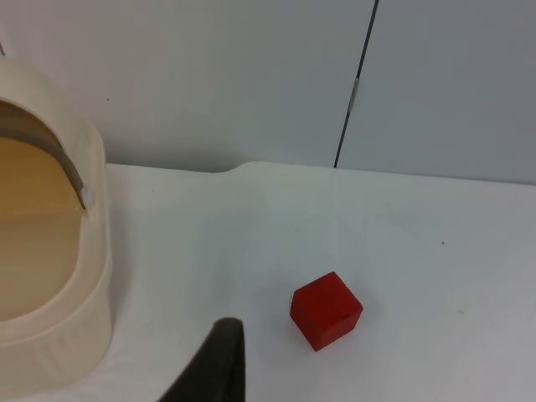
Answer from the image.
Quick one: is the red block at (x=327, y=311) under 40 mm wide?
no
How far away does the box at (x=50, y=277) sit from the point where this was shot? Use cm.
55.2 cm
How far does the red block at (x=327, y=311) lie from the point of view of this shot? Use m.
0.499 m
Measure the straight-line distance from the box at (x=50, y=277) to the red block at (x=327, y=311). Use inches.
11.7 in
